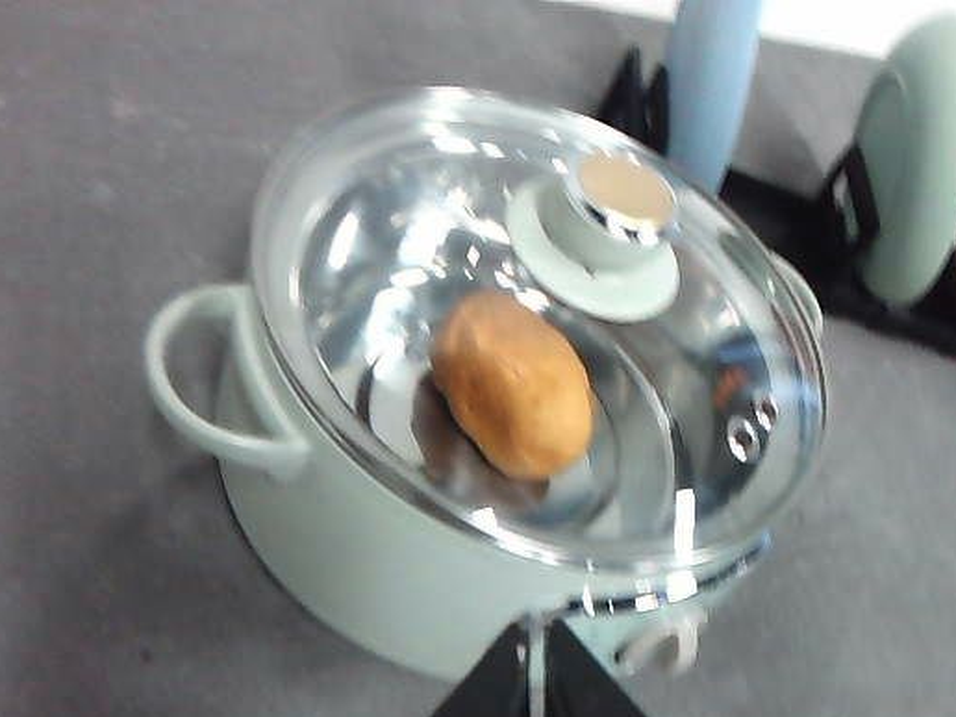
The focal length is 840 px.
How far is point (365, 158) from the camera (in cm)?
35.7
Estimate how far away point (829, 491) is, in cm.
54.5
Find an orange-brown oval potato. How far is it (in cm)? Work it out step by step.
Pixel: (514, 384)
Edge pixels: (456, 306), (572, 460)
Size in the image = sqrt((572 - 456)**2 + (460 - 306)**2) = 193 px
Physical size ~ 8.6 cm
Depth = focal length * physical size / size in the image = 840 * 8.6 / 193 = 37.4 cm
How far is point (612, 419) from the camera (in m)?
0.449
